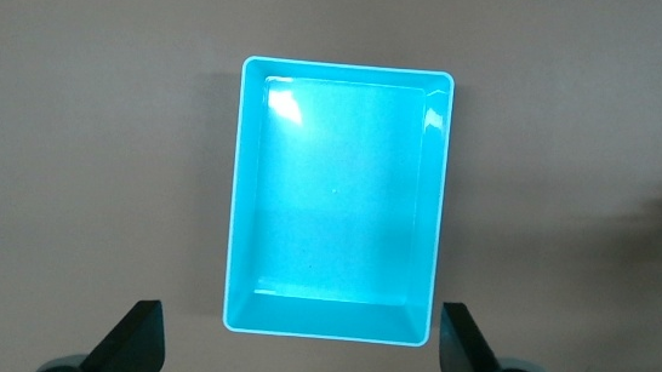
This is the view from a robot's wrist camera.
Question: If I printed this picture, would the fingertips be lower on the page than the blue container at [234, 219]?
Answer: yes

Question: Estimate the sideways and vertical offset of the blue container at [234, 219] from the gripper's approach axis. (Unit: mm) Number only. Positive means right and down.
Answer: [-103, 51]

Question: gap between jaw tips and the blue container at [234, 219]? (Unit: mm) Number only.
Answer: 400

